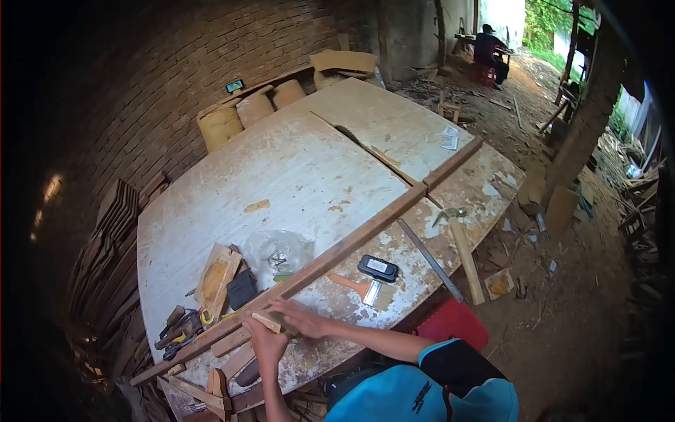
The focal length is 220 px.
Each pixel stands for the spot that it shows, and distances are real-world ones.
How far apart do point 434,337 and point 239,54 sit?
101.63 inches

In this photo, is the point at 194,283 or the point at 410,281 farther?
the point at 194,283

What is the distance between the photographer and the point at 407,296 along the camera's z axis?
0.53 m

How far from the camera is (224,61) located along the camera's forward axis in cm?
142.5

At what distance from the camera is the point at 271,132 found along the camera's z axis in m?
1.06

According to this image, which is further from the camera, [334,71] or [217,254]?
[334,71]

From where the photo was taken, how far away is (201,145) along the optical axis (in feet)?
6.01

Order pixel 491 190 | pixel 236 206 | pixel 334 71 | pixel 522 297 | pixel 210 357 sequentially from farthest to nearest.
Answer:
pixel 334 71 > pixel 522 297 > pixel 236 206 > pixel 491 190 > pixel 210 357

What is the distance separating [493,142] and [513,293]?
1.71m

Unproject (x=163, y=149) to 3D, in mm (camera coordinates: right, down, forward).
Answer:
(-1796, -688, 1541)

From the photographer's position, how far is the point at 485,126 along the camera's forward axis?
2.15 metres

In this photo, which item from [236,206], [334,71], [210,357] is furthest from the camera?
[334,71]

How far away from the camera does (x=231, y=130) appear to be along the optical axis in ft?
5.49

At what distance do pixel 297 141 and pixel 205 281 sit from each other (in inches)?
28.31

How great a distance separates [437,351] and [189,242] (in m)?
0.97

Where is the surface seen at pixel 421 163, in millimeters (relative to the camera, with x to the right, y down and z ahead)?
(302, -206, 763)

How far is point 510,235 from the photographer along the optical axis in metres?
1.33

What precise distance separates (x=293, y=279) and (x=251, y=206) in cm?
38.4

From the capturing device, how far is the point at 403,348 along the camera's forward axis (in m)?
0.36

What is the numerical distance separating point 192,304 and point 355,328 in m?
0.61

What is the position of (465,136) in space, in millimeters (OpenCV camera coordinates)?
(558, -365, 805)

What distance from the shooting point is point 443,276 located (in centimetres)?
53.8

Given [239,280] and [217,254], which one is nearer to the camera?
[239,280]
